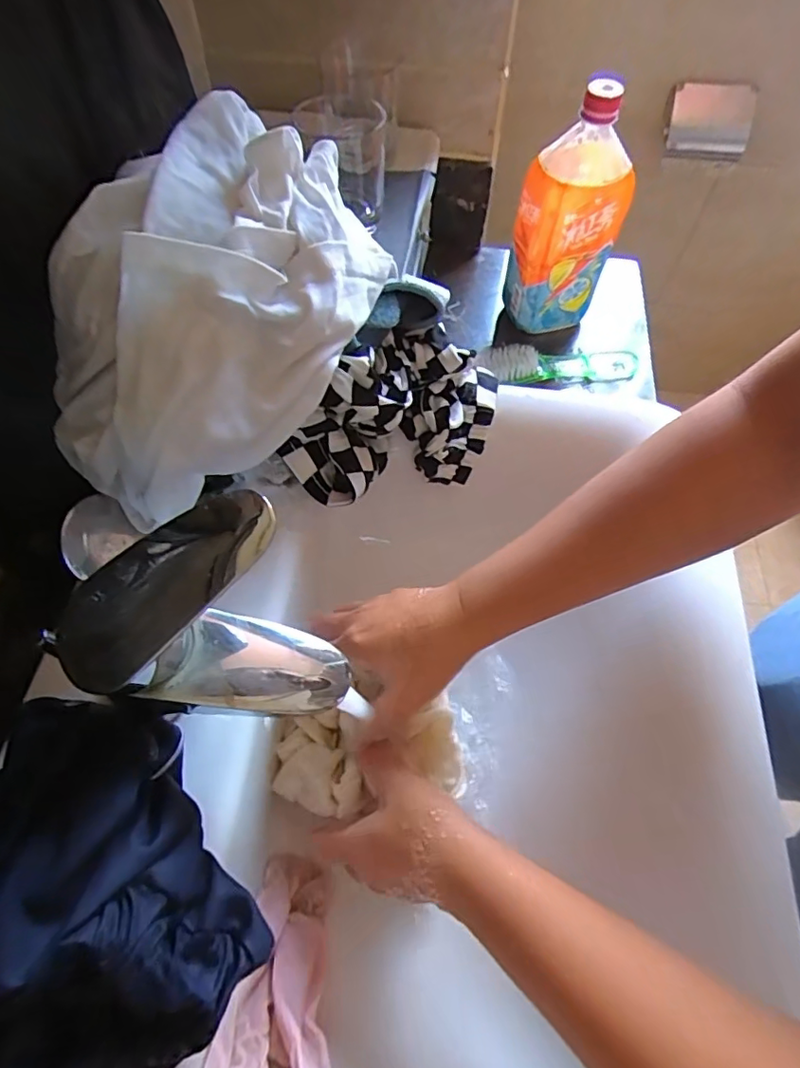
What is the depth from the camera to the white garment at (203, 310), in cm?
33.3
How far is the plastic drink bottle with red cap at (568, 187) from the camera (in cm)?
56.3
